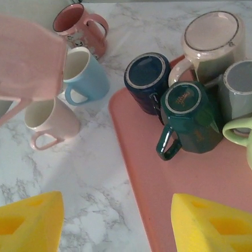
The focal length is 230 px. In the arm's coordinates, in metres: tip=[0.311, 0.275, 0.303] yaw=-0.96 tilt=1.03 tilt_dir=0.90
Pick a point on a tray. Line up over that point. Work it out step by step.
Tray: at (202, 172)
Spot straight below the gripper: (207, 236)
Gap right in the picture ≈ 0.009 m, after correcting for the viewing angle (in raw pixels, the point is left of the landing spot)
Gap up in the picture ≈ 0.089 m
Picture right, in the arm's axes = (cos(yaw), sin(yaw)) = (cos(-0.96), sin(-0.96)) = (0.574, -0.819)
Picture up, in the arm's axes = (-sin(yaw), cos(yaw)) = (0.819, 0.574)
Move = gap right * picture right + gap up * picture up = 0.009 * (0.574, -0.819) + 0.089 * (0.819, 0.574) = (0.078, 0.044) m
Target = tip + move = (0.311, 0.275) + (0.078, 0.044) = (0.389, 0.319) m
Distance to move = sqrt(0.078^2 + 0.044^2) = 0.090 m
Lined up to begin with (within 0.02 m)? 0.090 >= 0.02, so no
